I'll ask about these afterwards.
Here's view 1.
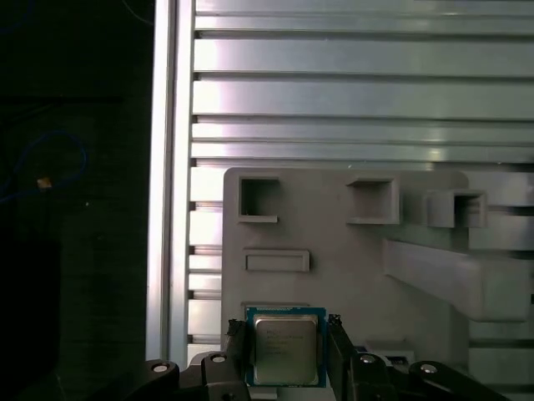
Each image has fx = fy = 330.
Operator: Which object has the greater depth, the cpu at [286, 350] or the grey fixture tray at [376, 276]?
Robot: the grey fixture tray
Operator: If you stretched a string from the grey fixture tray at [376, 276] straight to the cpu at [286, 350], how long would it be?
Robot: 16.4 cm
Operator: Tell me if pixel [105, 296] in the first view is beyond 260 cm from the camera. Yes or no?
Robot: no
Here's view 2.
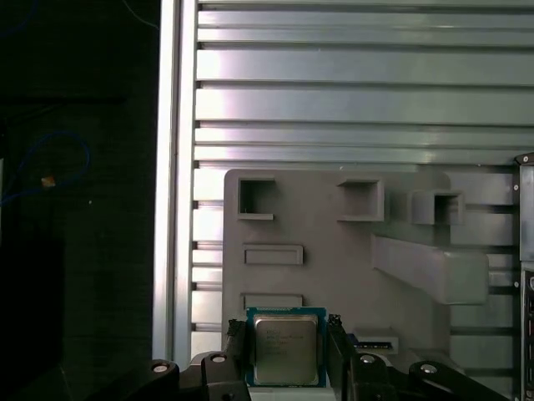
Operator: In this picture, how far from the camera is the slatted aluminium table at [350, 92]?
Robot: 32.7 cm
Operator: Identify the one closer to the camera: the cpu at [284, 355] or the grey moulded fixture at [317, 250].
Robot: the cpu
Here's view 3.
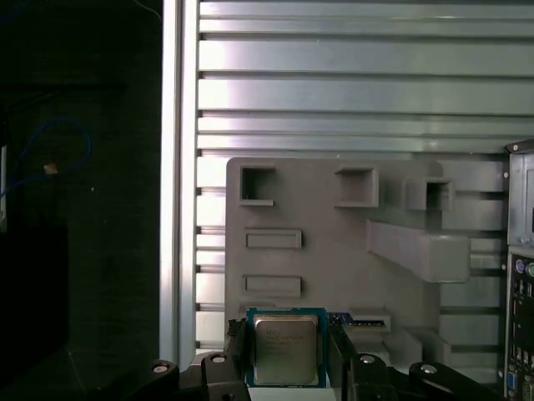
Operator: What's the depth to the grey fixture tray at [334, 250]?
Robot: 33.2 cm
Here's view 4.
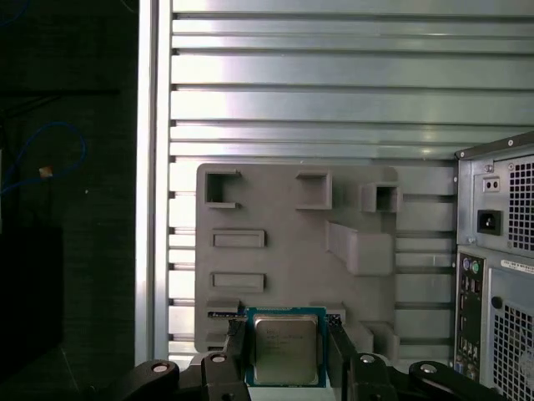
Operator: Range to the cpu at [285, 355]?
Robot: 15.0 cm
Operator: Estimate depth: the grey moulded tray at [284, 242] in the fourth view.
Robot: 35.8 cm
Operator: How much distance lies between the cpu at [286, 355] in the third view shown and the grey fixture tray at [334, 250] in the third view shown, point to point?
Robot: 19.3 cm
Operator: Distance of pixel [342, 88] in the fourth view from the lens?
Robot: 36.4 cm
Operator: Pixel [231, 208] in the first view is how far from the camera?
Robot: 29.4 cm
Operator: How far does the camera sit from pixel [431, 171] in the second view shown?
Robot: 32.3 cm
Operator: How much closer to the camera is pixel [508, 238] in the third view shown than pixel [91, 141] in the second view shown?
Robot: 85.9 cm
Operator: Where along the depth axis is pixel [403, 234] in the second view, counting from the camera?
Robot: 31.6 cm
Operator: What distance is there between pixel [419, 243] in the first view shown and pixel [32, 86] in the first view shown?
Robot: 139.3 cm
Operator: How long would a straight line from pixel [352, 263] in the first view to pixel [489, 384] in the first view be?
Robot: 16.5 cm
